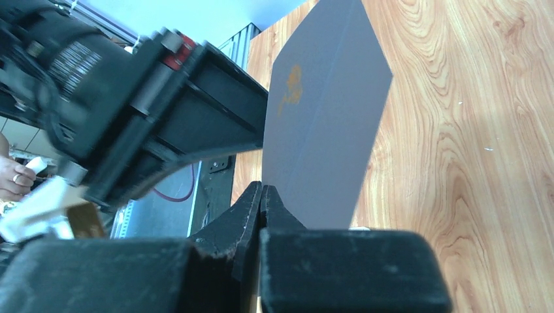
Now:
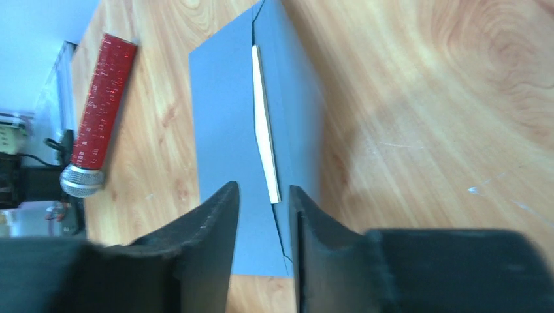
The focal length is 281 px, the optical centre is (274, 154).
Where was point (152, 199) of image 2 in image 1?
hidden
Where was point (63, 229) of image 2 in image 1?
[211, 164]
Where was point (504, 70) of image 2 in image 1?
out of view
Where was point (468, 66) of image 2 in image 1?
out of view
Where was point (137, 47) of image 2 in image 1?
hidden
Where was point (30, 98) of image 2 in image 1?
hidden
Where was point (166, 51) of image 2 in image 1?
hidden
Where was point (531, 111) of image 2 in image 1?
out of view
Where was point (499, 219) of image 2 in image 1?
out of view
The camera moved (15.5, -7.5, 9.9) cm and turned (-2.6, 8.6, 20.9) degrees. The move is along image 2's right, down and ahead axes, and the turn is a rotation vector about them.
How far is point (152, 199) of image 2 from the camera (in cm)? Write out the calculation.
Same point in image 1: hidden, so can't triangulate
Depth by eye ≈ 32.9 cm
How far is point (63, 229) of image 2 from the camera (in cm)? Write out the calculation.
Same point in image 1: (211, 164)
Lens distortion: small
Corrected for the turn = (211, 164) rotated by (2.6, -8.6, -20.9) degrees = (172, 182)
Disparity in x = 172 - 63 = 109 px
Pixels from centre = 172 - 274 = -102 px
Depth = (focal length × move right - pixels from centre × move ahead) / disparity = (281 × 15.5 - (-102) × 9.9) / 109 = (4355.5 - (-1009.8)) / 109 = 5365.3 / 109 = 49.2 cm
